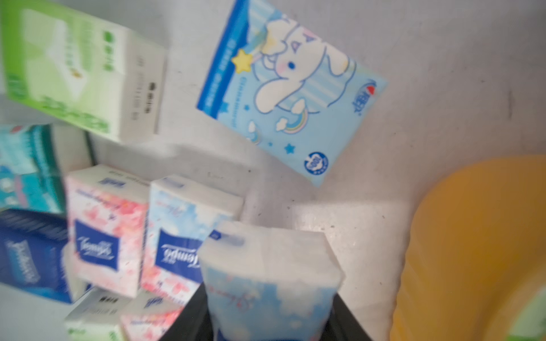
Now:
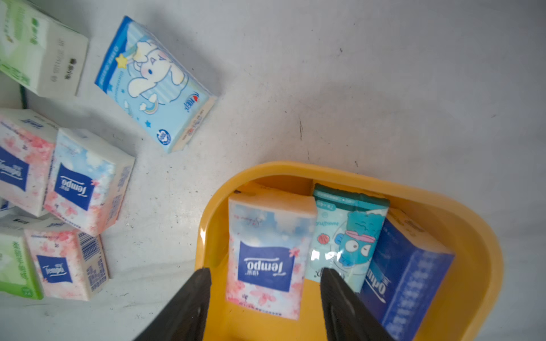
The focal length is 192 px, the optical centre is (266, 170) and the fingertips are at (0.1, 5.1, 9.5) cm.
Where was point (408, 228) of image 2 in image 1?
out of view
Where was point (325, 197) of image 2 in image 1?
out of view
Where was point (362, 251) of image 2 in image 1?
out of view
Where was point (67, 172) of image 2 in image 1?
[171, 240]
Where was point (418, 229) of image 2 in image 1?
out of view
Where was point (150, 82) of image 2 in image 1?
[293, 83]
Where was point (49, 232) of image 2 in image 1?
[152, 316]
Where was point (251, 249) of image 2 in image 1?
out of view
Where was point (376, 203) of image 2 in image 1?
out of view
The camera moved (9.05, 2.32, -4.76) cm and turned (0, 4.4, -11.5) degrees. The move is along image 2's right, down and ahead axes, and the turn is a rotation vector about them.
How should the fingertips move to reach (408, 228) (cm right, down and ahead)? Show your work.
Match in image 1: out of view, so can't triangulate
Depth ≈ 12.5 cm
Right of the camera ≈ 9.3 cm
Down from the camera ≈ 3.5 cm
Offset = (right, down, depth) - fingertips = (9.3, 3.5, 12.5) - (0.1, 5.1, 9.5) = (9.2, -1.6, 3.0) cm
Would the fingertips close on that exact spot? no
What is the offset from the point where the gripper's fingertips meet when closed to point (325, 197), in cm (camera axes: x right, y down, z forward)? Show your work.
Match in image 1: out of view, so can't triangulate
Depth ≈ 13.4 cm
Right of the camera = (x - centre x) × depth / focal length = (325 - 266) × 13.4 / 192 = 4.1 cm
Down from the camera = (y - centre y) × depth / focal length = (197 - 170) × 13.4 / 192 = 1.9 cm
Offset = (right, down, depth) - fingertips = (4.1, 1.9, 13.4) - (0.1, 5.1, 9.5) = (4.0, -3.2, 3.9) cm
Would the fingertips close on that exact spot? no
